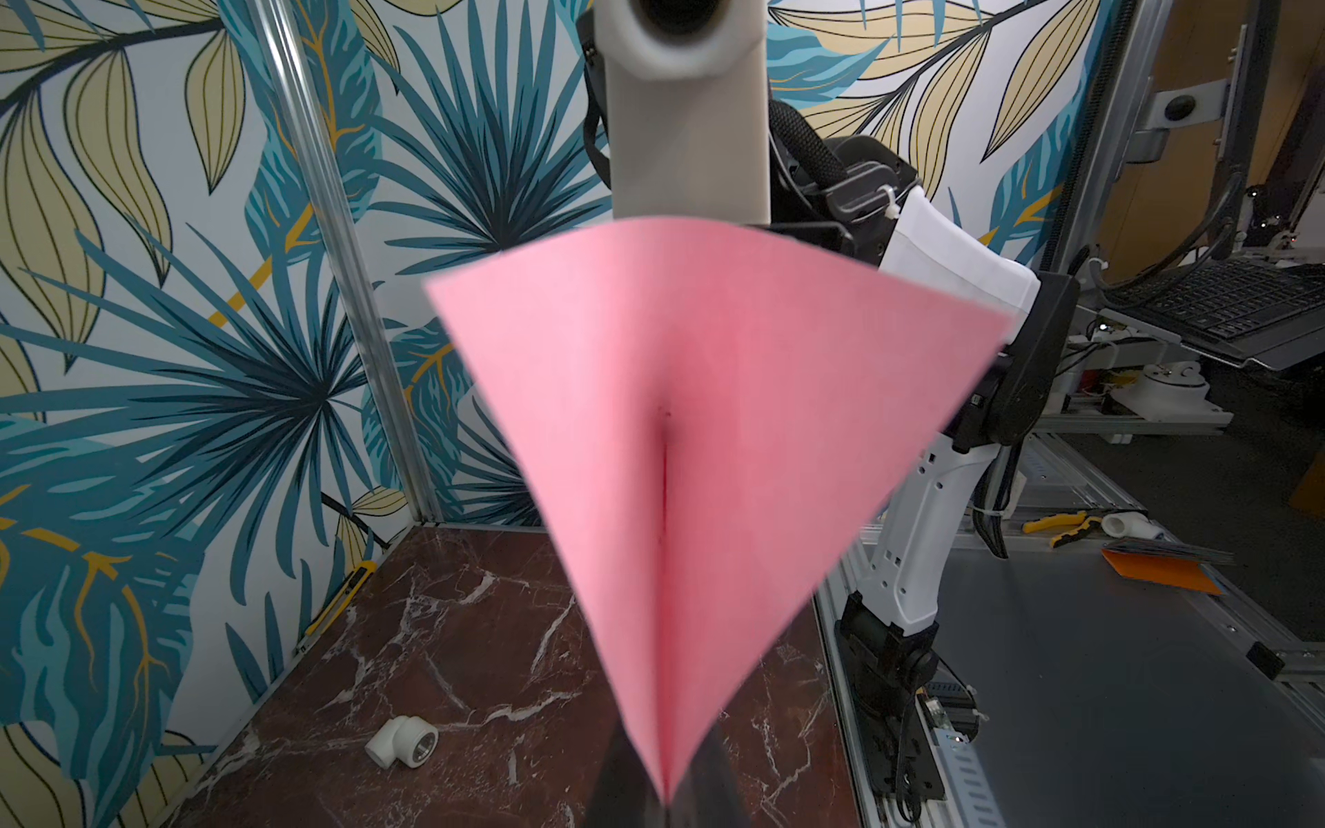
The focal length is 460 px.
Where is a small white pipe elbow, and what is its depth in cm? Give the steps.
Location: (401, 742)
Endpoints: (383, 725), (424, 762)
Size in the image = √((424 - 383)² + (762 - 725)²) = 55 px
Physical size ≈ 6.0 cm
Distance from the camera = focal length × physical size / size in the image = 460 × 6.0 / 55 = 50.2 cm
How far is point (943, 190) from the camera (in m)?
0.609
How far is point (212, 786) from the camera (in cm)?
50.4
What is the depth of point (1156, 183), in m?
0.557
